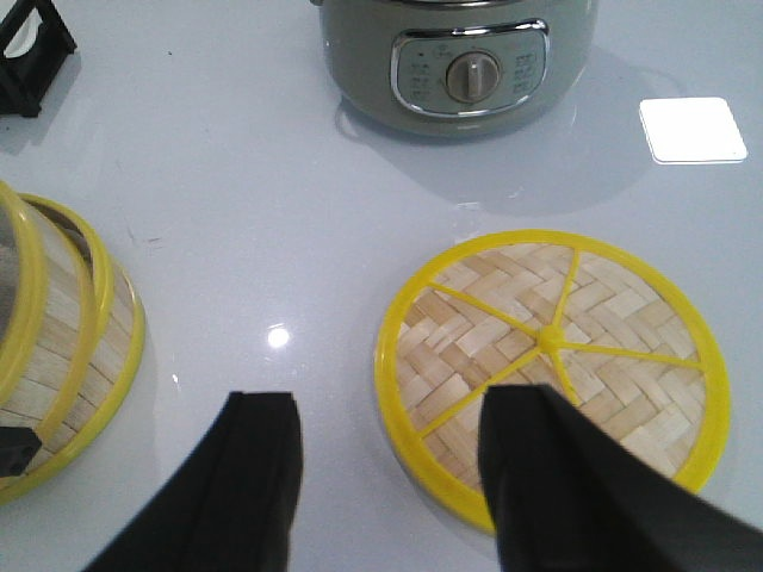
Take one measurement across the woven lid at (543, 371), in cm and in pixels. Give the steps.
Real span ~ 21.8 cm
Endpoints: (379, 404), (711, 339)
Span in the image = sqrt((711 - 379)**2 + (404 - 339)**2) = 338 px
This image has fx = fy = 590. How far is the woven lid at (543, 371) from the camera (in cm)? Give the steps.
Distance from the camera = focal length * real span / span in the image = 590 * 21.8 / 338 = 38.1 cm
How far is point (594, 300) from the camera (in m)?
0.391
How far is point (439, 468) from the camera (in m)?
0.345
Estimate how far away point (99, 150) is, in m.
0.558
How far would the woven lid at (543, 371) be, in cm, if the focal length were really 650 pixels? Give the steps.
Distance from the camera = focal length * real span / span in the image = 650 * 21.8 / 338 = 41.9 cm
